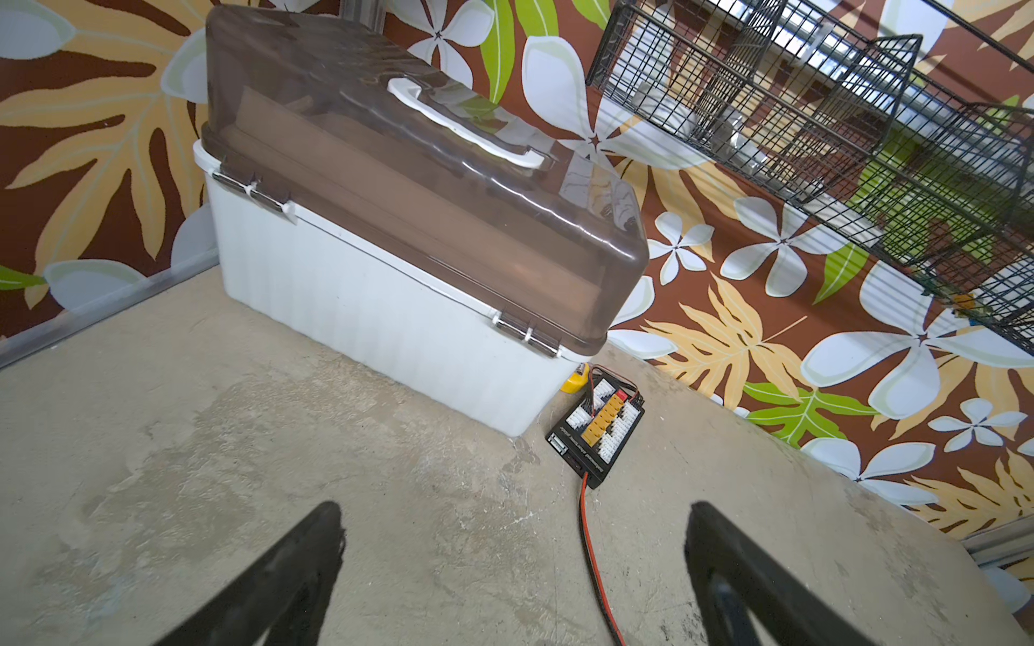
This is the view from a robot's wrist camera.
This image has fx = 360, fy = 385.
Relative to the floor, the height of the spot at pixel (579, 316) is 159 millimeters.
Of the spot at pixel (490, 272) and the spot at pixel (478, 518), the spot at pixel (490, 272) is higher.
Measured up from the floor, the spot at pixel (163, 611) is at 0 millimeters.
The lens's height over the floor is 292 millimeters.
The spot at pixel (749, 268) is 179 millimeters above the floor.
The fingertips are 201 millimeters off the floor.
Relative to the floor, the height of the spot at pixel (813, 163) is 308 millimeters.
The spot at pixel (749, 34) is 366 millimeters above the floor.
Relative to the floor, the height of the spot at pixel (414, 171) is 193 millimeters.
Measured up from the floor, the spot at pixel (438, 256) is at 149 millimeters.
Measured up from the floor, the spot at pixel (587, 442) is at 16 millimeters.
